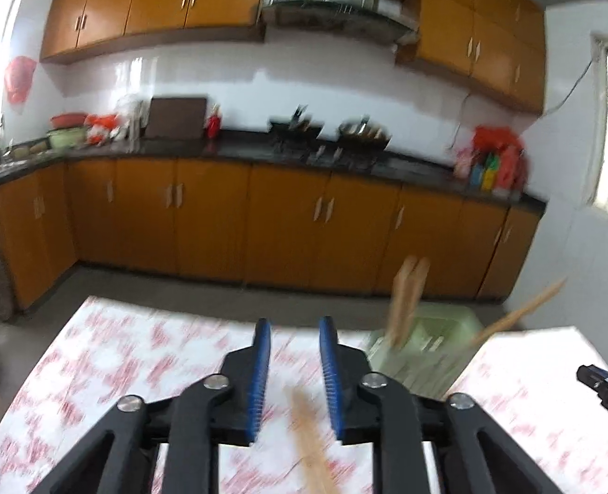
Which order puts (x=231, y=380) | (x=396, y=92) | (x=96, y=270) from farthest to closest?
1. (x=396, y=92)
2. (x=96, y=270)
3. (x=231, y=380)

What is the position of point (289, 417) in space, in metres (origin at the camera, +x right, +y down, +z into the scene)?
(-0.016, 0.204, 0.301)

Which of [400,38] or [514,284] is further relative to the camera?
[514,284]

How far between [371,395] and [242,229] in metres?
1.38

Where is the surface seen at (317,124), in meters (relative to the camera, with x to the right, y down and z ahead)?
(0.072, -0.649, 1.428)

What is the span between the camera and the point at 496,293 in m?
1.68

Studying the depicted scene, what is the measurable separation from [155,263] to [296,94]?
1.32 m

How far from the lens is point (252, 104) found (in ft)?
5.36

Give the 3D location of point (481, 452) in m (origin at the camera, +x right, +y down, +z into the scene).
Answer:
(0.044, 0.049, 0.046)

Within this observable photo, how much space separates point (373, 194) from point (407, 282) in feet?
4.09

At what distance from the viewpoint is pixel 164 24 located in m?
1.07

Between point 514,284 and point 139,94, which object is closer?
point 139,94

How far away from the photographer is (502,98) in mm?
1427

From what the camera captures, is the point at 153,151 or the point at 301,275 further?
the point at 301,275

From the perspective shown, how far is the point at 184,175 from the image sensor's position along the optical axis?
1.26 meters

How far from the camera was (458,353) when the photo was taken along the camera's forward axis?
10.30 inches

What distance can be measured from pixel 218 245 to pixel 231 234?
94 millimetres

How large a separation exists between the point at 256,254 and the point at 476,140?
1692mm

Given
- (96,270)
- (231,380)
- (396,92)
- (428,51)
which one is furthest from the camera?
(396,92)

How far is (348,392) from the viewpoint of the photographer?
0.248 ft

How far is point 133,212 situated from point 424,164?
1.85 meters

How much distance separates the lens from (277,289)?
1610mm

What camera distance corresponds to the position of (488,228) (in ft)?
4.80
